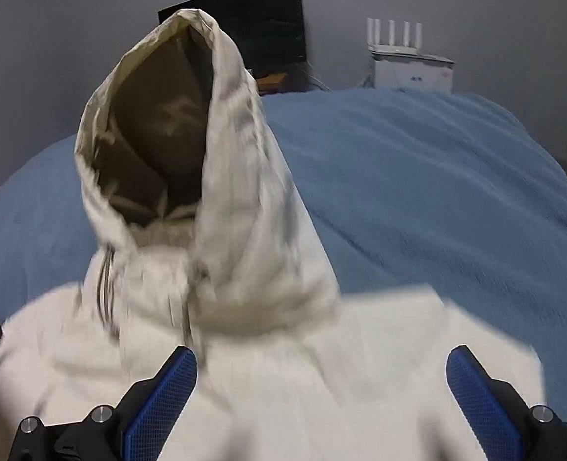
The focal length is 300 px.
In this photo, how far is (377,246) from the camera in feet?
0.93

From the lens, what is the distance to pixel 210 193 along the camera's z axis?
180 mm

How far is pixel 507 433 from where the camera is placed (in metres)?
0.05

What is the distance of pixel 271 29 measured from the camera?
122.9 cm

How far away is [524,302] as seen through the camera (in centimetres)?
19.8

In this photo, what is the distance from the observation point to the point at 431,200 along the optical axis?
12.48 inches

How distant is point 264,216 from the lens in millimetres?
195

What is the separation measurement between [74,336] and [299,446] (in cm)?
24.5

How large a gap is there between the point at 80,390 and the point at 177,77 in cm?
30.8

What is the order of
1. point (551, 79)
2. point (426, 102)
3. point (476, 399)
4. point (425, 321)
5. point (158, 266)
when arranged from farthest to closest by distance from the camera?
point (551, 79)
point (426, 102)
point (158, 266)
point (425, 321)
point (476, 399)

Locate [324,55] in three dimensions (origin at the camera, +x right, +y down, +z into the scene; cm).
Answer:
(17.1, -86.7, 130.6)

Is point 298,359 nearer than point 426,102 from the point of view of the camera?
Yes

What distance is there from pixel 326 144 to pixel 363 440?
414 mm

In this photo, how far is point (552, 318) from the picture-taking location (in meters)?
0.18

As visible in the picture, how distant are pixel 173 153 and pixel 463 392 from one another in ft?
1.10

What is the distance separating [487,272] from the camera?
23.0cm

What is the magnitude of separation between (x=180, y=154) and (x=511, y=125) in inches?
22.22

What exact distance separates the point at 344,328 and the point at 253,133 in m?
0.15

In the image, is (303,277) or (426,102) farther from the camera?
(426,102)

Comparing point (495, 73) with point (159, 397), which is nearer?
point (159, 397)

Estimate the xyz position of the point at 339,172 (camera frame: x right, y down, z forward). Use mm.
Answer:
(72, -79, 397)

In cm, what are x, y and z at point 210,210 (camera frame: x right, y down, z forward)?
(-4.5, -1.3, 18.2)

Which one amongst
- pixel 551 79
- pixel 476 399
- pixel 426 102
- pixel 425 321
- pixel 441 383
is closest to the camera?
pixel 476 399
